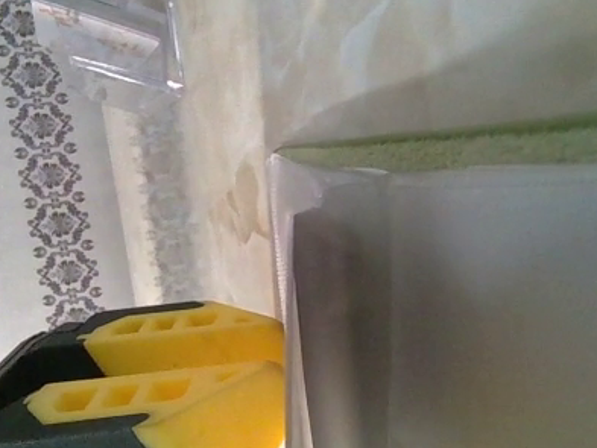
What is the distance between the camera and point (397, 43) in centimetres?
10.6

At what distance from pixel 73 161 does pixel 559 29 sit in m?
0.728

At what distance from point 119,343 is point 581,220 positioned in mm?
137

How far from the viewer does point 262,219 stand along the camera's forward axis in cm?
19.1

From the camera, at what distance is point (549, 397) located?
3.08 inches

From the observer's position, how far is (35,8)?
257 millimetres

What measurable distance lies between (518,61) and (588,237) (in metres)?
0.025

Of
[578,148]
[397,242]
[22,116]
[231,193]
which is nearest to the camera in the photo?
[578,148]

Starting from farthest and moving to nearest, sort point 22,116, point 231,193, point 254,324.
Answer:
point 22,116 > point 231,193 > point 254,324

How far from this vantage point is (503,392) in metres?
0.086

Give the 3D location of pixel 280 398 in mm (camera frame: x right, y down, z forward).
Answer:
(-4, 43, 143)

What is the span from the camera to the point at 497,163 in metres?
0.085

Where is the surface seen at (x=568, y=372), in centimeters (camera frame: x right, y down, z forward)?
(3.4, 1.9, 7.5)

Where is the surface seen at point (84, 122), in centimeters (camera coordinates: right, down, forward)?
(-26.3, -12.4, 73.7)

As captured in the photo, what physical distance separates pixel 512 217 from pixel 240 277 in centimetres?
15.5

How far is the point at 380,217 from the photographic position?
0.366 ft

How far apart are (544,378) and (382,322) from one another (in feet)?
0.134

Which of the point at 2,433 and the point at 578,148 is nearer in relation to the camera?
the point at 578,148

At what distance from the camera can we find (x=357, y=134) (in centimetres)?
12.4

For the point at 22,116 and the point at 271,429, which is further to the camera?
the point at 22,116

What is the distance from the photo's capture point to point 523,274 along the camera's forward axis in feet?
0.263

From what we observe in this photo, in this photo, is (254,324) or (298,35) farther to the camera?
(254,324)

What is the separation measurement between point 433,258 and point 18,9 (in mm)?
756
